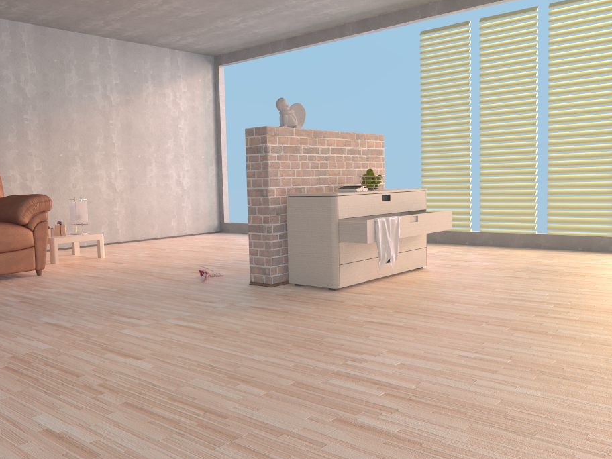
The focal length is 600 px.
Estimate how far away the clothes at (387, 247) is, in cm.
375.0
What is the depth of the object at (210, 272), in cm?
447.5
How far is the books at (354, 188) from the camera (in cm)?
411.1
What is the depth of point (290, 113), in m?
4.098
